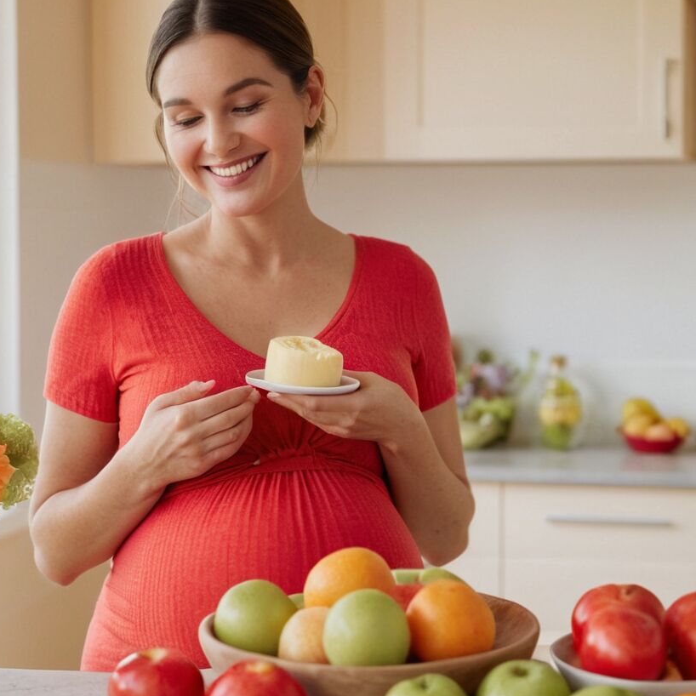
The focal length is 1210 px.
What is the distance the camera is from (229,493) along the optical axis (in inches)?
55.2

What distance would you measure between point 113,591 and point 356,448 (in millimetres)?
339

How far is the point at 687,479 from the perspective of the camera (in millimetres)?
2879

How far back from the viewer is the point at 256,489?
141 cm

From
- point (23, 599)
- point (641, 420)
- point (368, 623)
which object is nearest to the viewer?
point (368, 623)

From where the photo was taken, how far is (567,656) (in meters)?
1.01

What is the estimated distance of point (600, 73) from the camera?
10.0 feet

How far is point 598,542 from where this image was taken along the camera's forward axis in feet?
9.63

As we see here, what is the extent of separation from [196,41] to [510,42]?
5.89ft

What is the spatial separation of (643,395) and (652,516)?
0.58m

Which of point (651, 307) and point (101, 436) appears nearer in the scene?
point (101, 436)

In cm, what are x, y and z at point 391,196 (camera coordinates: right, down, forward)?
(13, -44, 352)

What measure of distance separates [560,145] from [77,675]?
7.23 feet

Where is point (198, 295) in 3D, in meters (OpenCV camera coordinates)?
(-0.19, -0.07, 1.53)

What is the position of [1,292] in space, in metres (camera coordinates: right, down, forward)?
(-0.78, -0.13, 2.70)

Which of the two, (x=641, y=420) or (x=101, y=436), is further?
(x=641, y=420)

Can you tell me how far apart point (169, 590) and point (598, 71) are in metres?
2.11

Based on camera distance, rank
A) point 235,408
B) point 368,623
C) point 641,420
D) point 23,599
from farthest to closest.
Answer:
point 641,420 → point 23,599 → point 235,408 → point 368,623

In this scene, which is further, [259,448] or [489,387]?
[489,387]

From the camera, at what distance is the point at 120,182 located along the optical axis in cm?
334

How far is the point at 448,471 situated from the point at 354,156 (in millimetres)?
1736

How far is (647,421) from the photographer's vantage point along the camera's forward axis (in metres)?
3.23

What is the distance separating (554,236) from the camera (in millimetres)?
3443
